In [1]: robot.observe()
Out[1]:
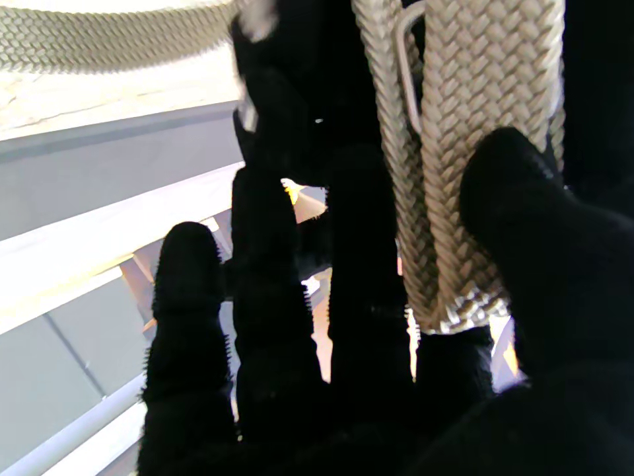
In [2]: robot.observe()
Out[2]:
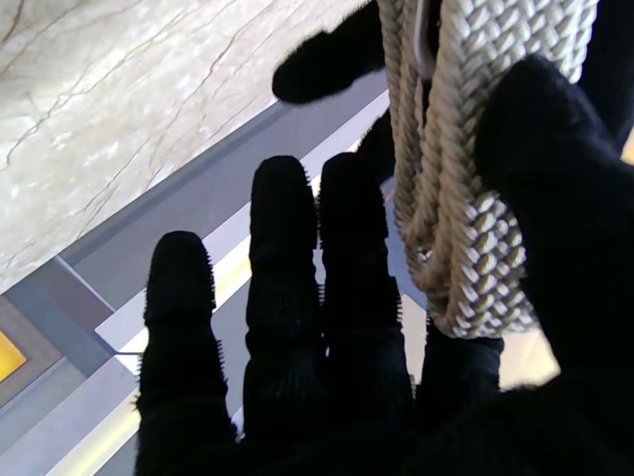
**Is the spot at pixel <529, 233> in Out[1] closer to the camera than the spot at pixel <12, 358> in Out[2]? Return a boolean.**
True

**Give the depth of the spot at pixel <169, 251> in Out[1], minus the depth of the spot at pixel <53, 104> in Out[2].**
-0.123 meters

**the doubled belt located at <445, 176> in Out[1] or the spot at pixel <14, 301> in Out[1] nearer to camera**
The doubled belt located at <445, 176> in Out[1]

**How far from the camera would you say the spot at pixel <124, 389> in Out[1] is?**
0.330 meters

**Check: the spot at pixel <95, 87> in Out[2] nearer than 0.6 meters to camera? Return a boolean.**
True

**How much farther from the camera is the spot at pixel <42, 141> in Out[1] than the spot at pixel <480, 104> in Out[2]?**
0.285 meters

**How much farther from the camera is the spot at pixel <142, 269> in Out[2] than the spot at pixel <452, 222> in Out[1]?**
0.319 meters

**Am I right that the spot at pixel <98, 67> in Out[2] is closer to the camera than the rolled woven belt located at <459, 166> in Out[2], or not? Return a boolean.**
False

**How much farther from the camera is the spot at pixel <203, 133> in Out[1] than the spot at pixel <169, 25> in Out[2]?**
0.225 meters

